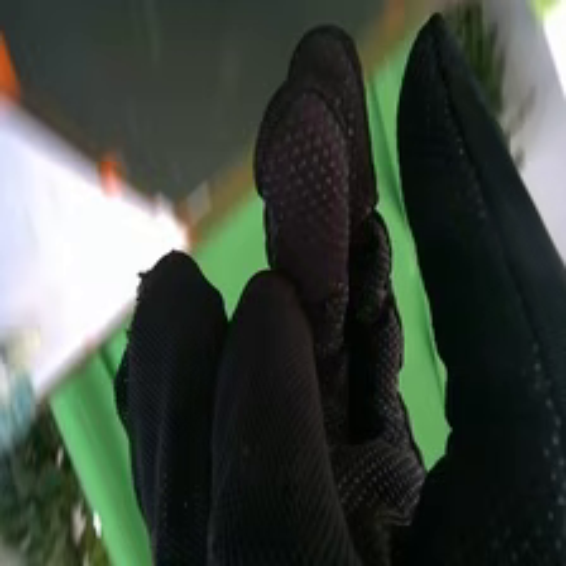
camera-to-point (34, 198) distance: 153mm.
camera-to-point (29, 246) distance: 174mm.
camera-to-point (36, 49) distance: 107mm.
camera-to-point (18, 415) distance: 272mm.
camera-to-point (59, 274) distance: 217mm.
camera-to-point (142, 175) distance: 205mm.
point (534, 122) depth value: 2529mm.
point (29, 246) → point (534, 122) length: 3439mm.
